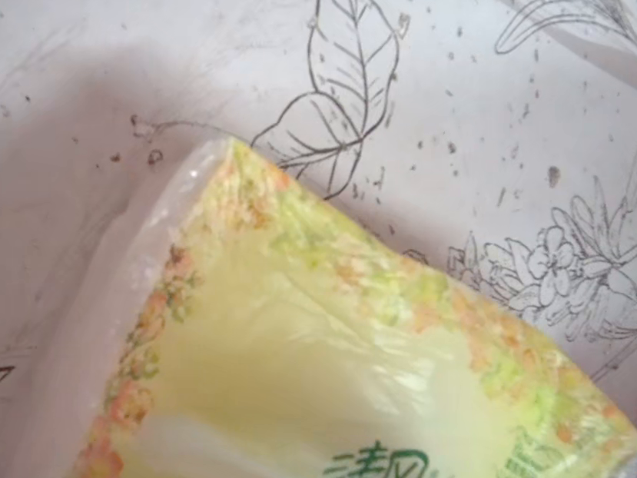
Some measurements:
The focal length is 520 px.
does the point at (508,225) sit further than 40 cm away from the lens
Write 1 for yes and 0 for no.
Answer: 0
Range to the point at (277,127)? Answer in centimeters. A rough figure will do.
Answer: I'd say 13 cm.
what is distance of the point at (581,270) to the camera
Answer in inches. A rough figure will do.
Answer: Maybe 7 in.
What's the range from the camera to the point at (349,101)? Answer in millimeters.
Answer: Around 139 mm.
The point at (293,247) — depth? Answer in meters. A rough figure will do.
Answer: 0.12 m.
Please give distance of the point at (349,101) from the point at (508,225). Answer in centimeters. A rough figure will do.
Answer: About 6 cm, straight-line.
